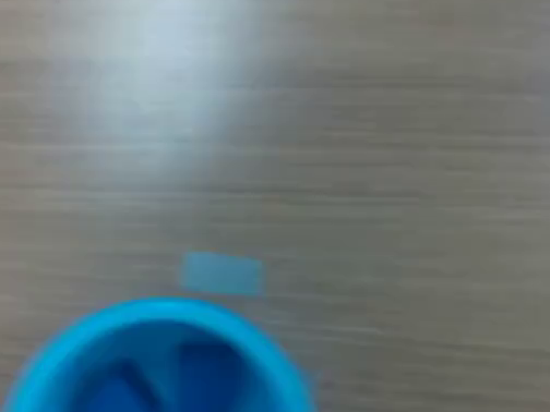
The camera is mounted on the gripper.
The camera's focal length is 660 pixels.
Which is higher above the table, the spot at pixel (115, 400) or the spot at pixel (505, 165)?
spot at pixel (115, 400)

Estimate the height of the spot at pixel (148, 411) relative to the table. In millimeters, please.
25

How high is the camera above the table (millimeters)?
284

